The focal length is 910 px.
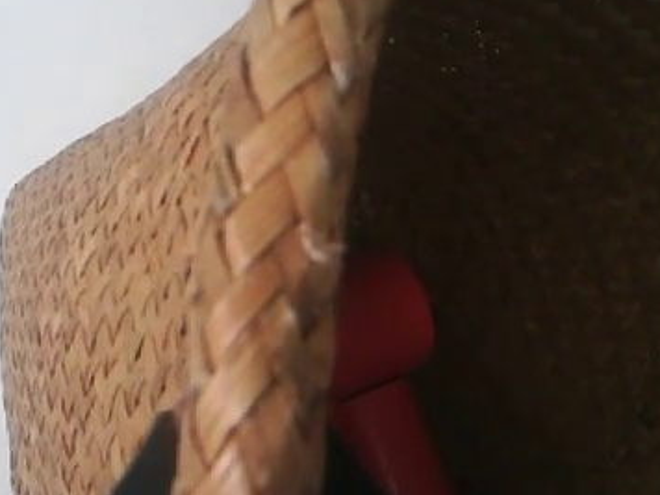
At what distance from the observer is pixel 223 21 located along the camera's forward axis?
0.573m

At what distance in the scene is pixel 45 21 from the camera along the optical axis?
54.6 cm

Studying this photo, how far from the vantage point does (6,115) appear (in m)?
0.493

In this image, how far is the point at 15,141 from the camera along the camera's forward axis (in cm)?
48.4

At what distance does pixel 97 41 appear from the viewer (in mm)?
543

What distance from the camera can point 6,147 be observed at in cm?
48.0
